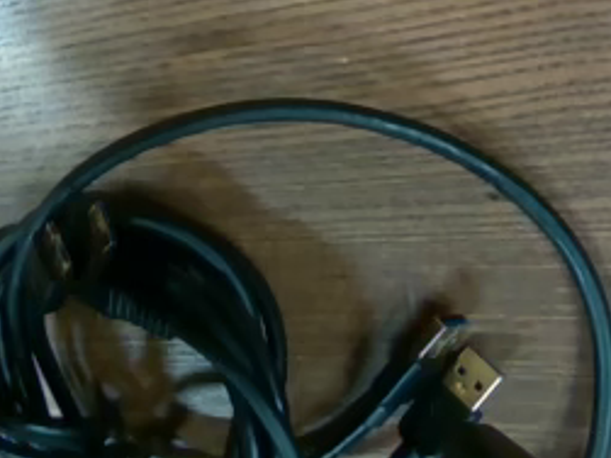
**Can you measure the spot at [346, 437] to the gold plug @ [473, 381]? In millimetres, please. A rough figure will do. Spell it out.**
Thirty-nine millimetres

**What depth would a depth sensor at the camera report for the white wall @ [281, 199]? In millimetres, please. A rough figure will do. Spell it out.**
No white wall in this image

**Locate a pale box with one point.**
Not found

